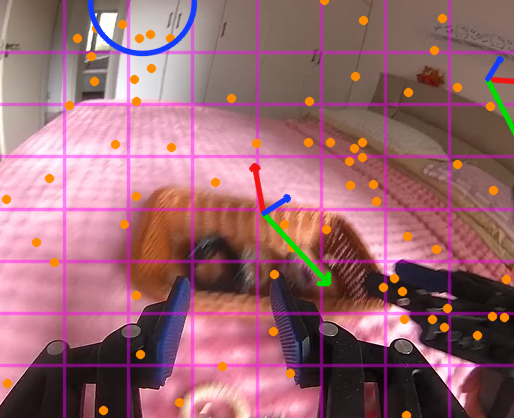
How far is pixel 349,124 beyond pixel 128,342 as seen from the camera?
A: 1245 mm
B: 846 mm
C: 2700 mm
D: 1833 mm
A
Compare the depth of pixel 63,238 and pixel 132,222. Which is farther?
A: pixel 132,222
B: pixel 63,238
A
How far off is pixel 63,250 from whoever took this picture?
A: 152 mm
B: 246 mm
B
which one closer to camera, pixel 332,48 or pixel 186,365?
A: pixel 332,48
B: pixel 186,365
B
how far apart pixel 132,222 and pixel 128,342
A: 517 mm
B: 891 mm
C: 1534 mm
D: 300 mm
D
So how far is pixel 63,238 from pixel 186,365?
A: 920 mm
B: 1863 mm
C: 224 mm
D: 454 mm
C
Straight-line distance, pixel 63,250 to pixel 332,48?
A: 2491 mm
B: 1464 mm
A
